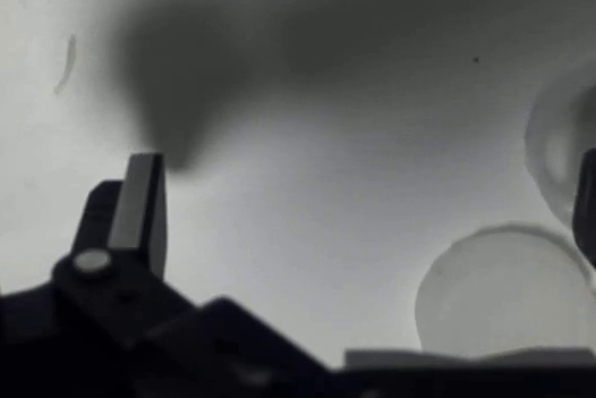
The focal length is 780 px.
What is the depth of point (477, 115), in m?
0.163
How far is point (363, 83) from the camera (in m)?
0.162
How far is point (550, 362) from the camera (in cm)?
9.1
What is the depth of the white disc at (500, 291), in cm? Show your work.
True size: about 4.0 cm
Edges: (417, 291), (595, 291)
Size in pixels = 595 - 417 = 178 px
Depth = focal length * true size / size in pixels = 780 * 4.0 / 178 = 17.5 cm
